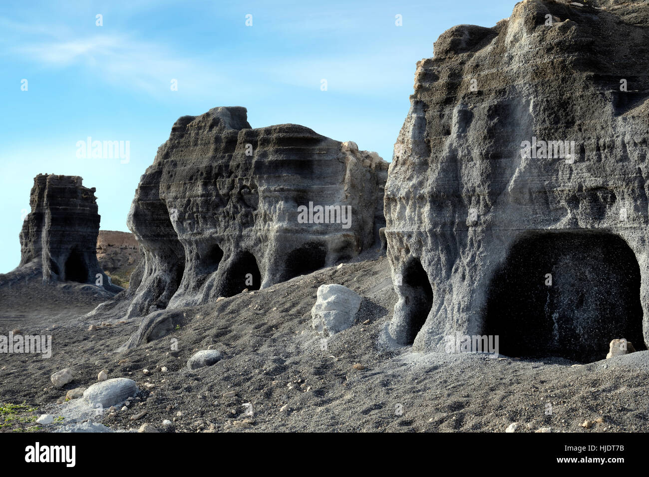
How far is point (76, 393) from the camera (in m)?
9.305
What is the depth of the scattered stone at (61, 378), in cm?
1002.3
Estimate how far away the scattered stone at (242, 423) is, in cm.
725.2
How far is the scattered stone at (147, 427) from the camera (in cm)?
730.9
